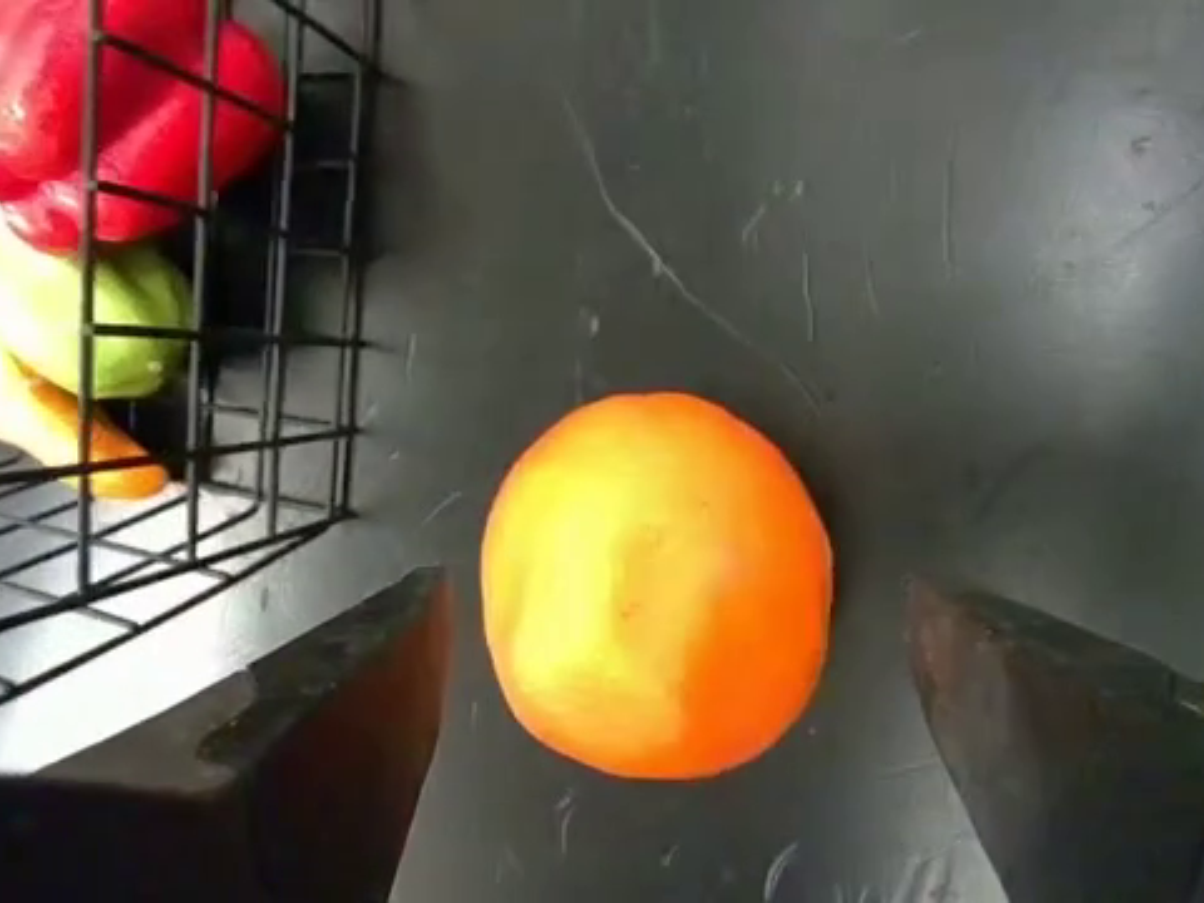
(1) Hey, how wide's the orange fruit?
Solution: Best guess: 6.4cm.
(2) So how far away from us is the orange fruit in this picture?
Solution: Maybe 12.6cm.
